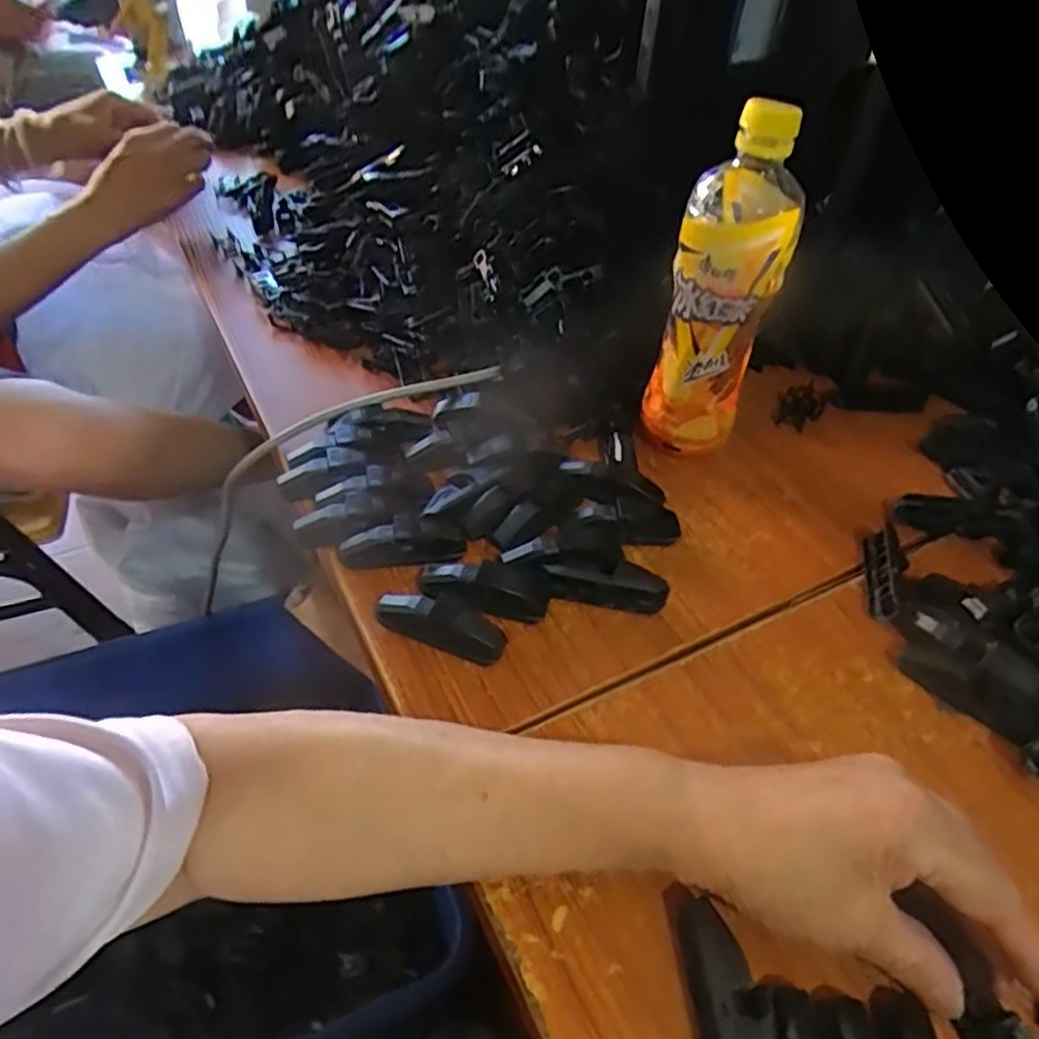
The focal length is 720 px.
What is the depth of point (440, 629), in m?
0.381
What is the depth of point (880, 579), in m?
0.440
